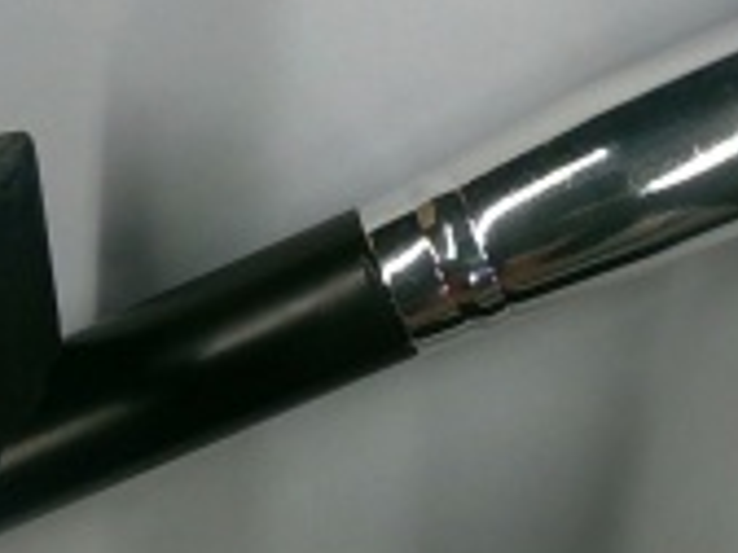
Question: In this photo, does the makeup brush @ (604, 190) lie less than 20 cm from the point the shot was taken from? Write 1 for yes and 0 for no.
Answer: 1

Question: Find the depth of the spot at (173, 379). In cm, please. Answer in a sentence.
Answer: It's roughly 9.8 cm from the lens.

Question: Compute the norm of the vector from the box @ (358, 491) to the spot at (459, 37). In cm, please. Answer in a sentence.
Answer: The camera can't see the box from here.

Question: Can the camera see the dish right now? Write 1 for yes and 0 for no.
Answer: 0

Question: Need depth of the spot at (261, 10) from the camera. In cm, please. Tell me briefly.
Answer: Close to 10.3 cm.

